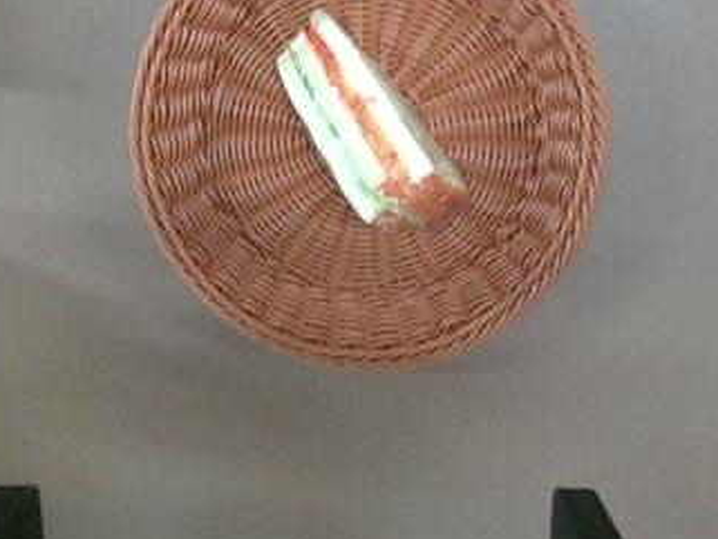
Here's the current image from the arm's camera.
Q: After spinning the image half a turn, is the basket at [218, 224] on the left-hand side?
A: no
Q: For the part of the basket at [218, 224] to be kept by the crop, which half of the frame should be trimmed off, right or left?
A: right
